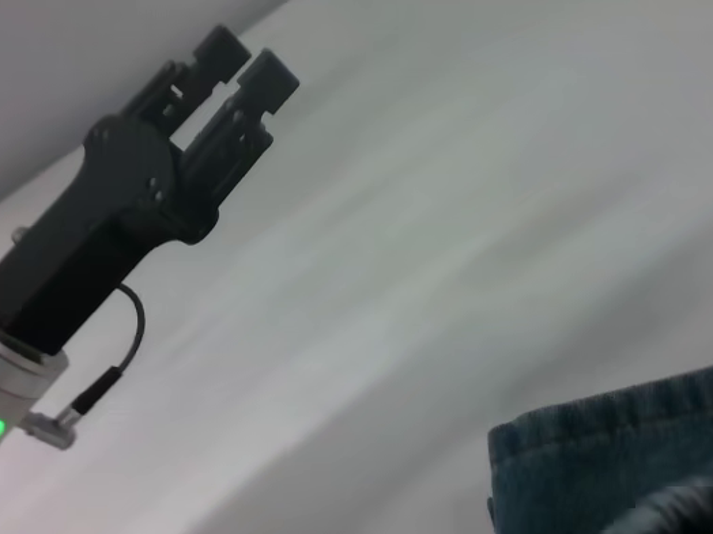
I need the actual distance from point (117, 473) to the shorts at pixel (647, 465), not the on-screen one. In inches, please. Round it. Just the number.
11

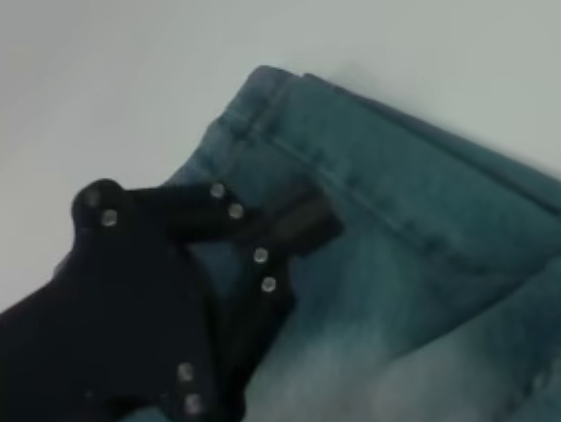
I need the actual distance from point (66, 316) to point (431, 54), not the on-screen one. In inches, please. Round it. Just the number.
9

